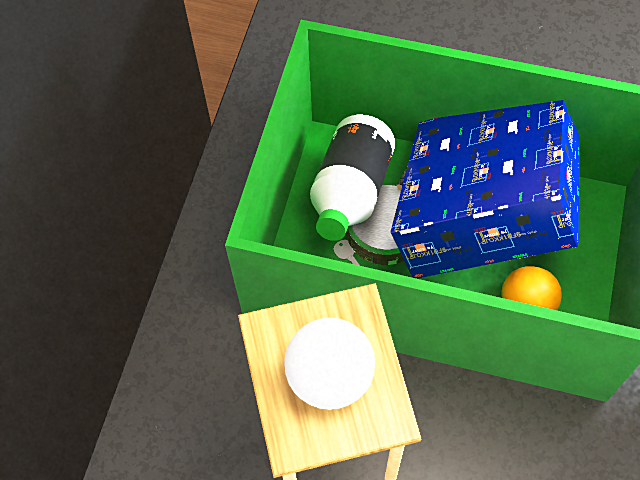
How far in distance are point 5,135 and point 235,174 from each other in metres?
0.252

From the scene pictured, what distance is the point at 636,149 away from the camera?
983mm

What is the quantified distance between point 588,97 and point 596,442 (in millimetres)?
339

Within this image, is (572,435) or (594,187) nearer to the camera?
(572,435)

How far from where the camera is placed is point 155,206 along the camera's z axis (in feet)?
5.216

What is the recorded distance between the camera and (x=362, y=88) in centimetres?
101.2

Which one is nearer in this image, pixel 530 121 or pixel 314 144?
pixel 530 121

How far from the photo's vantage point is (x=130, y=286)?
1.554m

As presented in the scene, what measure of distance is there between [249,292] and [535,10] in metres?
0.528

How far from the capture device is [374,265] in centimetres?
101.2

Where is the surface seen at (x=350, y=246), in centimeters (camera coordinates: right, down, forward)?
(3.3, 0.7, 101.9)

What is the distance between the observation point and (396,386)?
0.634m

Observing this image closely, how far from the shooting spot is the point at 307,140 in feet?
3.554

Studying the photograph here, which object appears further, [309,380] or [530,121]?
[530,121]

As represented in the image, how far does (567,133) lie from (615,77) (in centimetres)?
23.9

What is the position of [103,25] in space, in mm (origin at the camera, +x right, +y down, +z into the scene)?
(-278, -275, 1212)

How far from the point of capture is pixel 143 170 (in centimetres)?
148.9
